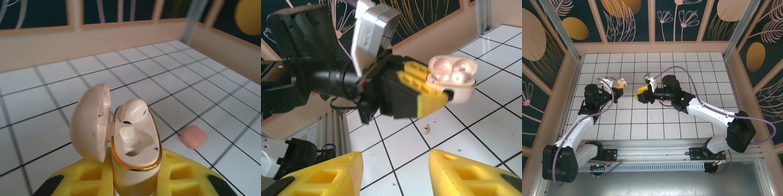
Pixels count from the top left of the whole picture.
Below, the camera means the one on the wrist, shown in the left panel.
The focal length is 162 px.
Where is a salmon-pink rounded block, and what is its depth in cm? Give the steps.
Location: (192, 136)
Edge pixels: (186, 129), (201, 144)
Span in pixels = sqrt((201 - 186)**2 + (144 - 129)**2) = 21 px
Actual span ~ 4.6 cm
Distance = focal length * actual span / span in pixels = 162 * 4.6 / 21 = 35.5 cm
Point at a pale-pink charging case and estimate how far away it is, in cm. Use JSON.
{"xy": [136, 153], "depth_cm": 7.1}
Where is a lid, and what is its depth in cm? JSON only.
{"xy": [89, 120], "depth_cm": 6.2}
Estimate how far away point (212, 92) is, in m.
0.54
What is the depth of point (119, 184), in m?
0.07
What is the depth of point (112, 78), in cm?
50.2
